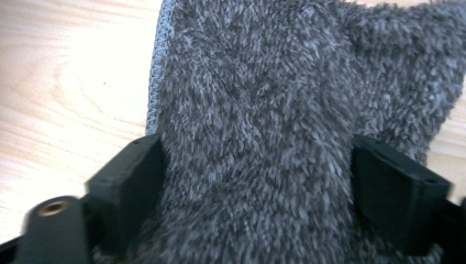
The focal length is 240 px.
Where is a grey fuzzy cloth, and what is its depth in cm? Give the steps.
Location: (285, 75)
Opposite edges: (147, 131), (437, 131)
Size in pixels = 437 - 147 = 290 px
Physical size: about 11.1 cm
Depth = focal length * physical size / size in pixels = 240 * 11.1 / 290 = 9.2 cm
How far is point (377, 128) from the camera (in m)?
0.092
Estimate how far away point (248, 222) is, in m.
0.076
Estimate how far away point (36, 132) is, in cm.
11.6
